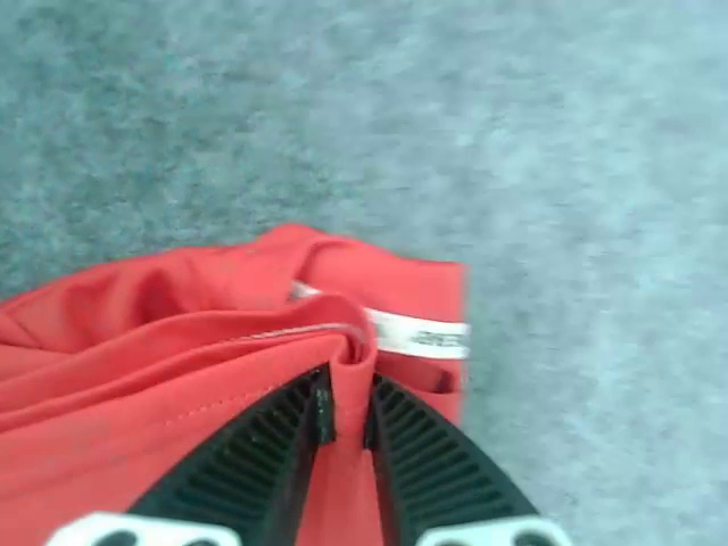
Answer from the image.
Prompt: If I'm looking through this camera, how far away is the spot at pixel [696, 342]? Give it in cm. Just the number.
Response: 20.4

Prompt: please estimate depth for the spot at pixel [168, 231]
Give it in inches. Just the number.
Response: 5.3

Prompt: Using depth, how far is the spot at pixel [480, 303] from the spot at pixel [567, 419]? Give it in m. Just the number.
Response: 0.063

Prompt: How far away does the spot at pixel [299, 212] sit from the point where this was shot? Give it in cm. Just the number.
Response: 14.3

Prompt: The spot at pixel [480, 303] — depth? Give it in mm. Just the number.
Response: 169

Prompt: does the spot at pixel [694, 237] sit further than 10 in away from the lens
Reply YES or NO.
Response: NO

